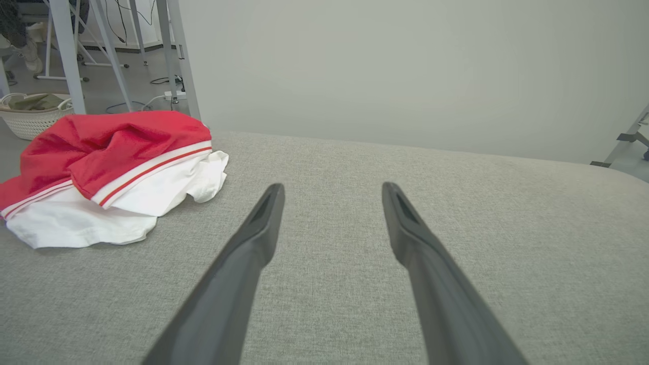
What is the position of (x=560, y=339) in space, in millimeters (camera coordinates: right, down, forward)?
(195, 136, 190)

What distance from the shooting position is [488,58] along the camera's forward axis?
0.550m

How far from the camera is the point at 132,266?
21.3 centimetres

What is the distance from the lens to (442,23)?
52.2cm

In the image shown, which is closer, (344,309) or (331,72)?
(344,309)

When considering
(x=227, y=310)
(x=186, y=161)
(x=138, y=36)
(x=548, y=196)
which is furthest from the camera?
(x=138, y=36)

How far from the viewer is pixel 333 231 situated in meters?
0.261

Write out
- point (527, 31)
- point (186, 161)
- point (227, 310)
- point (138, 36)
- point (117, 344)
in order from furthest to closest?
point (138, 36)
point (527, 31)
point (186, 161)
point (117, 344)
point (227, 310)

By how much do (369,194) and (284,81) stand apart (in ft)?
1.444

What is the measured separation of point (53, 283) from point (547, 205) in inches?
21.92

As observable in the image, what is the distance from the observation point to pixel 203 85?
2.166 ft

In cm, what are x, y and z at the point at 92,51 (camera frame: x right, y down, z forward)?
(-209.0, -111.2, 213.9)

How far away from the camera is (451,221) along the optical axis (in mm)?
287

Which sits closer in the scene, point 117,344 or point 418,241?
point 418,241

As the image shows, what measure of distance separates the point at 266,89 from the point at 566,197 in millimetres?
643

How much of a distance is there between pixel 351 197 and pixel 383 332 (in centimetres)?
15.2

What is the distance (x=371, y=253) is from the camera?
0.796 ft

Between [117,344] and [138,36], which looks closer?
[117,344]

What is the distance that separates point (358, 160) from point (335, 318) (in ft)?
0.798

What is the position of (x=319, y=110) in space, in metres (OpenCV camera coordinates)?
(-0.009, -0.172, 0.665)

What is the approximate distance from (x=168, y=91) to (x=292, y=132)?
4.470 feet

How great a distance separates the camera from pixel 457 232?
27.3 cm

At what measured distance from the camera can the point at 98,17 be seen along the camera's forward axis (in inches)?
38.34
